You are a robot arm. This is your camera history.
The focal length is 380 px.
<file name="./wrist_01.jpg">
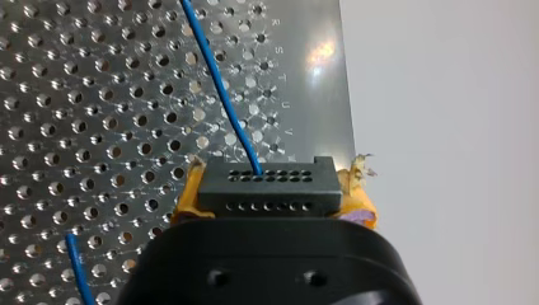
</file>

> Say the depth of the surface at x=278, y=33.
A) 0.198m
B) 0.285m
B) 0.285m
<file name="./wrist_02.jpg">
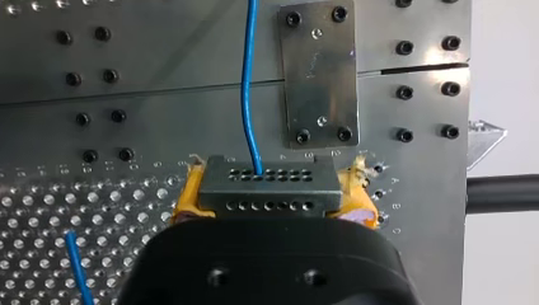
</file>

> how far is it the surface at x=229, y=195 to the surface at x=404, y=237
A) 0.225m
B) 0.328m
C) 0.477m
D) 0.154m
A) 0.225m
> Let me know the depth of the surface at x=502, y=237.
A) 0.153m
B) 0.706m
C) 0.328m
C) 0.328m
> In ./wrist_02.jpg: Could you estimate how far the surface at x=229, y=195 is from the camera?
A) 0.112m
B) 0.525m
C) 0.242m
A) 0.112m
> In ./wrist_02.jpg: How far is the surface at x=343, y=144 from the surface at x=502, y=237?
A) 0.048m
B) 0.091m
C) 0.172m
C) 0.172m
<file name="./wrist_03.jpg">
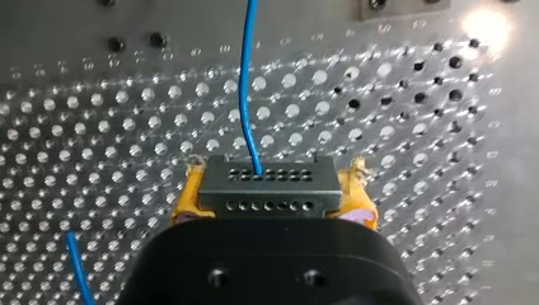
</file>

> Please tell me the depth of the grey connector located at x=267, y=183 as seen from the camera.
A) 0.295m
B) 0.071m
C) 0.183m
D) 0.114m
D) 0.114m
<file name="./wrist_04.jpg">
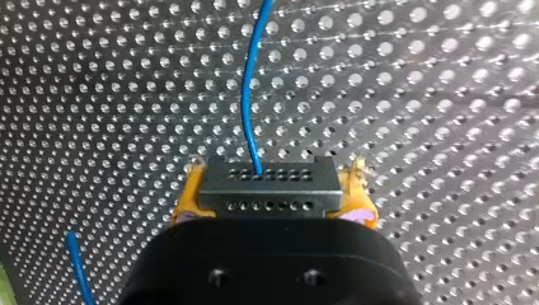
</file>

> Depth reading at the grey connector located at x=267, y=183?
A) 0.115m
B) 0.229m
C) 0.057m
A) 0.115m
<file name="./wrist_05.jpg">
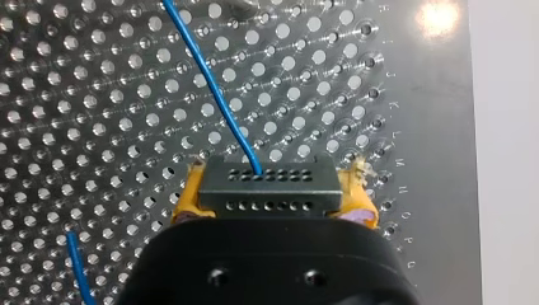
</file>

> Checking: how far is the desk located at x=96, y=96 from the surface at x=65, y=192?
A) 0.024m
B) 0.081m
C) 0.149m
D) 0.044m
B) 0.081m
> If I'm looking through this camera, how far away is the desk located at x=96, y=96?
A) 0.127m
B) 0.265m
B) 0.265m
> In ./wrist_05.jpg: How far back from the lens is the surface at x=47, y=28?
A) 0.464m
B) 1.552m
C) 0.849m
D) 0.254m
D) 0.254m
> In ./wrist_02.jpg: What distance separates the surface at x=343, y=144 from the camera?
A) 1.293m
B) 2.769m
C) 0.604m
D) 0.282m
D) 0.282m
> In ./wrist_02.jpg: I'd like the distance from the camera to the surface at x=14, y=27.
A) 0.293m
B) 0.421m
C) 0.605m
A) 0.293m
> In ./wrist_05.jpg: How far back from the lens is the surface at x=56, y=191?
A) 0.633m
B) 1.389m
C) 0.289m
C) 0.289m
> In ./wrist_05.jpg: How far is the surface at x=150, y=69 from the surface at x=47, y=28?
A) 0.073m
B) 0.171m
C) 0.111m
A) 0.073m
